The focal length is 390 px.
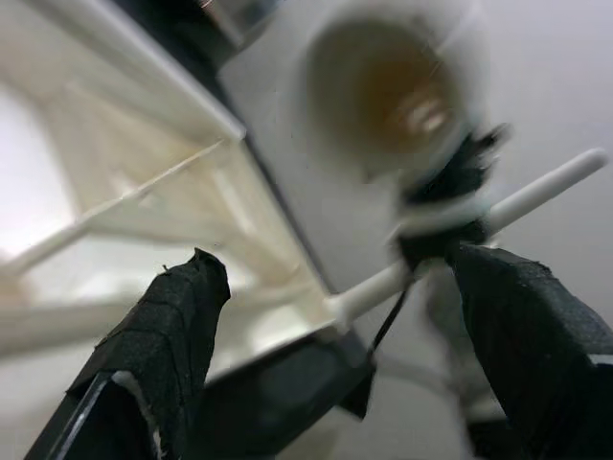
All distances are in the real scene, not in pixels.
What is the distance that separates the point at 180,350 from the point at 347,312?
39.0 centimetres

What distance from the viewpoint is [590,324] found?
0.211 ft

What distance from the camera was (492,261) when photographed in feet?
0.282

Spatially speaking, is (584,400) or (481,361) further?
(481,361)

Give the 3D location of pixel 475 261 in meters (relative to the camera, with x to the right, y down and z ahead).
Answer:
(0.039, 0.007, 0.093)

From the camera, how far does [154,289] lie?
78 millimetres

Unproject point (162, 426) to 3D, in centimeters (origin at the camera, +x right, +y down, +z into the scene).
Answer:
(-2.5, 3.3, 6.6)

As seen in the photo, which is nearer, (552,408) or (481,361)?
(552,408)

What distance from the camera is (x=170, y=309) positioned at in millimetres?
72

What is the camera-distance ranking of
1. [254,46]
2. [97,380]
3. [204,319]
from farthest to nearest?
[254,46], [204,319], [97,380]

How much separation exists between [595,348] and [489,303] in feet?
0.083

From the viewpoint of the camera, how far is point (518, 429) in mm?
74

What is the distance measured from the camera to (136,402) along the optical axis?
6.1 cm

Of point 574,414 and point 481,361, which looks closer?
point 574,414

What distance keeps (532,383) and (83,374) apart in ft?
0.247

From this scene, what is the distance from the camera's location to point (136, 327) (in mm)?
67

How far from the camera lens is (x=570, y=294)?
71 millimetres

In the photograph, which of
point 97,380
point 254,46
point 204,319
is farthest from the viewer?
point 254,46

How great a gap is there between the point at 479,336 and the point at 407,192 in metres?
0.133

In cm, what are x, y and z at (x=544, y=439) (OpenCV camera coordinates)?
(4.0, 3.6, 6.7)

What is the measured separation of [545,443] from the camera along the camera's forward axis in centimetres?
6.7
